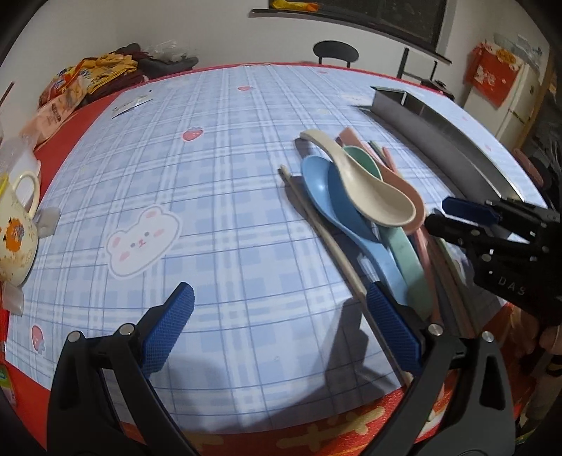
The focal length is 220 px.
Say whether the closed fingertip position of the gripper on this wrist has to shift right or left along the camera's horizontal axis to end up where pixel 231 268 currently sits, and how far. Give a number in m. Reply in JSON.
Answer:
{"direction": "left", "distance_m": 0.031}

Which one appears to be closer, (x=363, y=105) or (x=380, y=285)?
(x=380, y=285)

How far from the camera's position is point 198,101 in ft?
0.920

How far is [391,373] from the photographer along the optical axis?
0.094 meters

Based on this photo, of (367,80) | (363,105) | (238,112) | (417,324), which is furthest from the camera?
(367,80)

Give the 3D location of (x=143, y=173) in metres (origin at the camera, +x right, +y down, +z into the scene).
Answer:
(-0.136, -0.051, 0.179)

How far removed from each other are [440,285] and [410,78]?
177.7 cm

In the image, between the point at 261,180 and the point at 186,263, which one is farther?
the point at 261,180

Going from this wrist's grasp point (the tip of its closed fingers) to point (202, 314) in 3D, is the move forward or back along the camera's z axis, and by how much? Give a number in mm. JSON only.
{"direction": "back", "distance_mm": 18}

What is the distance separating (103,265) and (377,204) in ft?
0.679

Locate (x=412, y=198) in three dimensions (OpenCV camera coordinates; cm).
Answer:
(9.9, -2.0, 14.0)

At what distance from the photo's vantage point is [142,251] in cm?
13.3

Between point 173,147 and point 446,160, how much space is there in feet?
1.053

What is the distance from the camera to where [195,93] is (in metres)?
0.302

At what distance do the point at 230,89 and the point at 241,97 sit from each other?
50 mm

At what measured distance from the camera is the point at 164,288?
4.69 inches

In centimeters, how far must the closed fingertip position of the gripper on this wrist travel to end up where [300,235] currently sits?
3.5

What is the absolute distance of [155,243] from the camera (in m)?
0.137

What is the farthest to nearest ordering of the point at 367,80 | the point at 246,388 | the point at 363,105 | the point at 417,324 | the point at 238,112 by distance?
the point at 367,80
the point at 363,105
the point at 238,112
the point at 246,388
the point at 417,324

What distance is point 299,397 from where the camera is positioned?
8.8 cm

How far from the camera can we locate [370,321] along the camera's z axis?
11.5 centimetres

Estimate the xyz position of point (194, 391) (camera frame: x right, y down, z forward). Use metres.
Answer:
(-0.047, 0.091, 0.085)

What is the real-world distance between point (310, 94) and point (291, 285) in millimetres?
312

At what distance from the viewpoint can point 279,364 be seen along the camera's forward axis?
0.099 m

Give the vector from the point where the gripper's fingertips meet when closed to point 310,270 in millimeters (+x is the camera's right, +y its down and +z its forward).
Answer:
(19, -6, 3)

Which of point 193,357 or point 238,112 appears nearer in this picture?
point 193,357

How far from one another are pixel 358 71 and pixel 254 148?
52.4 cm
